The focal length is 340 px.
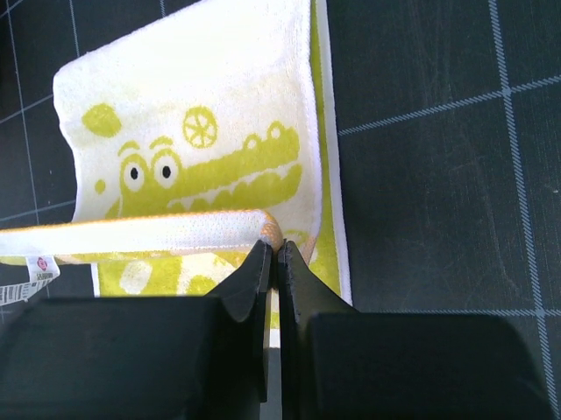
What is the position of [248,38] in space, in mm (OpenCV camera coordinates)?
(-21, -109, 217)

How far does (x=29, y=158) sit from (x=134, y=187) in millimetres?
175

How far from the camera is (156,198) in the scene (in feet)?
0.872

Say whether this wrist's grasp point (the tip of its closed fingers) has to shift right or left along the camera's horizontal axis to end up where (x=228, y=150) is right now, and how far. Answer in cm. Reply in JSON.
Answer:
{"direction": "left", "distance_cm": 3.3}

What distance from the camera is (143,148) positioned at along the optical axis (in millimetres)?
269

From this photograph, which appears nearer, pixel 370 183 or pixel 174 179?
pixel 370 183

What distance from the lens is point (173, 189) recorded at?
0.845 feet

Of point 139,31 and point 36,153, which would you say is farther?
point 36,153

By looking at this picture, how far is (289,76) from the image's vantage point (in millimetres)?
208

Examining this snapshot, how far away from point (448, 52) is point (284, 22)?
0.095 metres

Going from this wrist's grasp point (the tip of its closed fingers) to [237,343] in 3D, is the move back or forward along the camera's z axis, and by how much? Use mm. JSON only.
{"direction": "back", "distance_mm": 103}

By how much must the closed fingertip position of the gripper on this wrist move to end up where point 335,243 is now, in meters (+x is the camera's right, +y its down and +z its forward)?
(0.035, 0.003, 0.057)

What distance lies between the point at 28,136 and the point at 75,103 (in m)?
0.117

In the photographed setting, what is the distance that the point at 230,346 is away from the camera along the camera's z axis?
4.6cm

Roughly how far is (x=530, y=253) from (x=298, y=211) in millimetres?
120

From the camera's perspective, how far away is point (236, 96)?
22.7 cm

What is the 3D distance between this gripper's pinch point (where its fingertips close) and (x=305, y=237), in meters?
0.054

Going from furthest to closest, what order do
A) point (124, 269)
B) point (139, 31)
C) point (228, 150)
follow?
point (124, 269), point (139, 31), point (228, 150)

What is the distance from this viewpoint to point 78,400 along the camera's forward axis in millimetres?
29

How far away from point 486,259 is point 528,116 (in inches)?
2.83

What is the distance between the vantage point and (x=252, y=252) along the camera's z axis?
0.407 ft

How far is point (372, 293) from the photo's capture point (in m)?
0.201

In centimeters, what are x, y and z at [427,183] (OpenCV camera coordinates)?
(7.8, -1.4, 18.4)

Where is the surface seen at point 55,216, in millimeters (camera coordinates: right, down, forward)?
(-228, 7, 343)

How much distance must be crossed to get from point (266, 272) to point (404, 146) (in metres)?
0.122

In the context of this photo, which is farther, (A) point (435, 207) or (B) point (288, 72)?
(B) point (288, 72)

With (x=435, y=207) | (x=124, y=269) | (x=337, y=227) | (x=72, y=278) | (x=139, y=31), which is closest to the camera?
(x=435, y=207)
